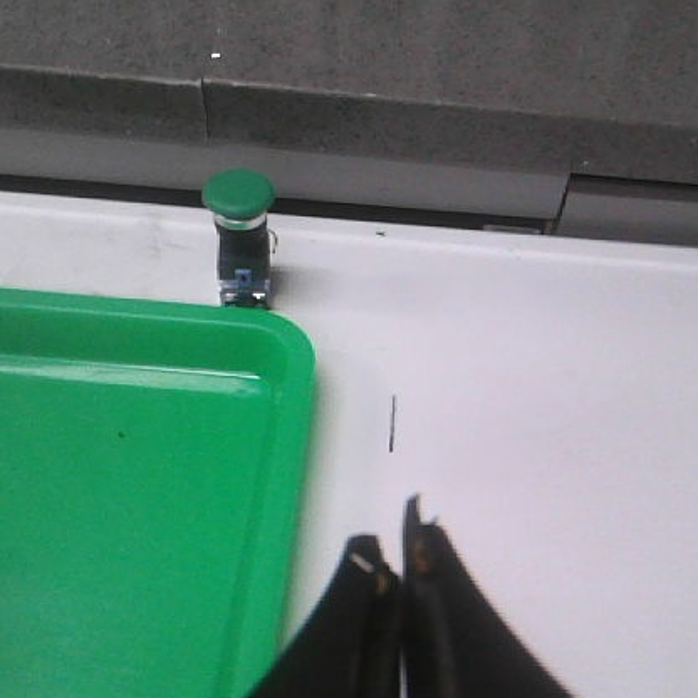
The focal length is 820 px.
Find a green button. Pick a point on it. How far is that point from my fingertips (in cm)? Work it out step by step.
Where the fingertips would meet: at (405, 594), depth ~ 11.7 cm
Green button: at (239, 193), depth ~ 44.3 cm
Forward = object depth - fingertip depth = 44.3 - 11.7 = 32.6 cm
Right of the fingertips ~ -8.1 cm
Down from the fingertips ~ -12.5 cm
Distance = sqrt(forward**2 + right**2 + down**2) = sqrt(32.6**2 + (-8.1)**2 + (-12.5)**2) = 35.8 cm
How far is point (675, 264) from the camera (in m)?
0.549
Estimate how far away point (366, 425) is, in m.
0.441
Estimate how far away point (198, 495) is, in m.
0.401
